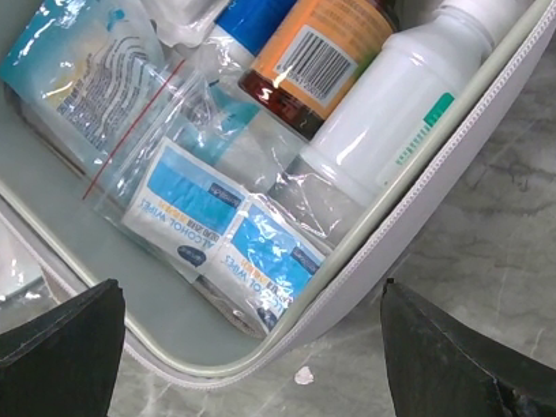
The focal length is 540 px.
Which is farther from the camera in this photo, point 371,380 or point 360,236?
point 371,380

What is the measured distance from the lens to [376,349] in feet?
0.83

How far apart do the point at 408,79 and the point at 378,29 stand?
30mm

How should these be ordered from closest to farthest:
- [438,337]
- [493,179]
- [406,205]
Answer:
[438,337]
[406,205]
[493,179]

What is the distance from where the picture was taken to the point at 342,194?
0.23 metres

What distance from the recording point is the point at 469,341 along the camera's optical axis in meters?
0.10

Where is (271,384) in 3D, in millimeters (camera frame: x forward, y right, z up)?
(270, -3, -90)

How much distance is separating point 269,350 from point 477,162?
13.3 centimetres

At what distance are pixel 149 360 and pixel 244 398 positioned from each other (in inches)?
3.57

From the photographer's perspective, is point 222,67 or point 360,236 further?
point 222,67

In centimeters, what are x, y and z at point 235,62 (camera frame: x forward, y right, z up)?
(25.3, -2.0, 6.8)

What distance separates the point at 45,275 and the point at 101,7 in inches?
6.18

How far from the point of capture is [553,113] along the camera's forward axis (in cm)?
23.8

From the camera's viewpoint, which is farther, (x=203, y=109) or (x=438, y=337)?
(x=203, y=109)

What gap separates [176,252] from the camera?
263 millimetres

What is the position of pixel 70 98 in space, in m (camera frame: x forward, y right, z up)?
(0.301, -0.117, 0.062)

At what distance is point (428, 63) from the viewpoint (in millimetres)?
208

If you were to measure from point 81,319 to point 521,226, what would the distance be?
19.6 cm

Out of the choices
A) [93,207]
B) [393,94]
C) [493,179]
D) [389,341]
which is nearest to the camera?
[389,341]

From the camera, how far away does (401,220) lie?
0.18 meters

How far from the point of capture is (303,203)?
236 mm

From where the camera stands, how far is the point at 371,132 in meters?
0.21
